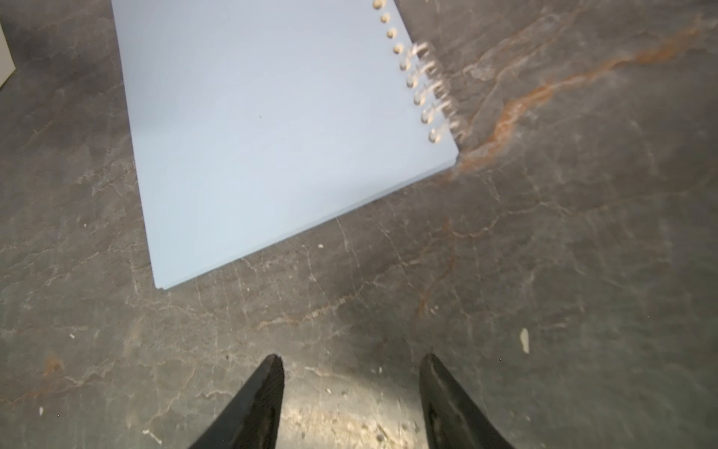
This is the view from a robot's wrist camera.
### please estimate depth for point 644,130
About 10.1 cm.

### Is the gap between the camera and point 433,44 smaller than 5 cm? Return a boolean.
false

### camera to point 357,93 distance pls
13.3 cm from the camera.

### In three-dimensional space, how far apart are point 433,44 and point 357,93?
Close to 4.4 cm.

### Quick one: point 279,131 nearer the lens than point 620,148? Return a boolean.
false

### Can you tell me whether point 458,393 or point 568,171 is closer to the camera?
The nearer one is point 458,393.

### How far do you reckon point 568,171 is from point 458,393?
The distance is about 9.6 cm.

